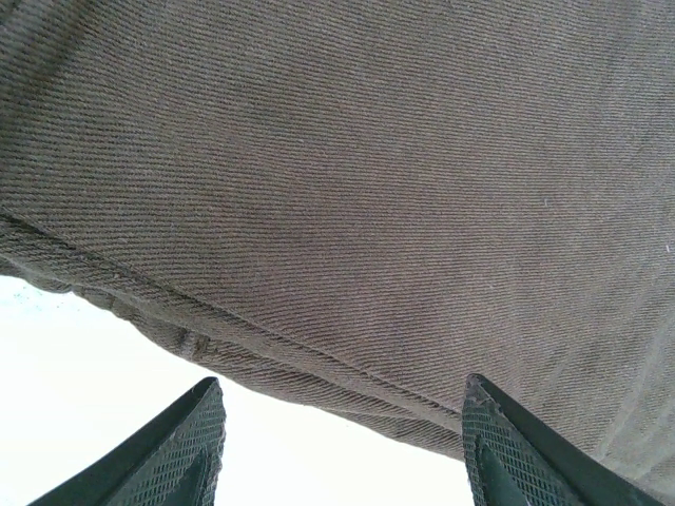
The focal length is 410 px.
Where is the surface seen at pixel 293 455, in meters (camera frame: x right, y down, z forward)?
(-0.017, 0.079, 0.164)

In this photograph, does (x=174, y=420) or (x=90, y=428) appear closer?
(x=174, y=420)

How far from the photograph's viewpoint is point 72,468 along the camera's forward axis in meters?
0.14

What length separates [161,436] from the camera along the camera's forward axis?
0.07 m

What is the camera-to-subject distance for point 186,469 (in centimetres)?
7.4

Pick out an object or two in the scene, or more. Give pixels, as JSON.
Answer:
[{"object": "long pants", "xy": [348, 190]}]

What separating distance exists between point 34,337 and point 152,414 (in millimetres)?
46

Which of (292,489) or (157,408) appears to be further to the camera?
(292,489)

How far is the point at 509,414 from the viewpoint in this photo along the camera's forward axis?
0.235 feet

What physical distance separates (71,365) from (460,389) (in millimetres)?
131

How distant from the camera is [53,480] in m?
0.14

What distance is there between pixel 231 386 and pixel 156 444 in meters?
0.09

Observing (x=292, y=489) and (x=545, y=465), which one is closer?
(x=545, y=465)

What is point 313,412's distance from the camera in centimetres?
16.3

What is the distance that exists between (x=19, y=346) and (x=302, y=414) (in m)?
0.10

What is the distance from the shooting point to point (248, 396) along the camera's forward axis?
154mm

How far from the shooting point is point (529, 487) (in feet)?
0.20

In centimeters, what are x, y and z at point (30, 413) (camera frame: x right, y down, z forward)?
(-10.0, 5.1, 13.3)
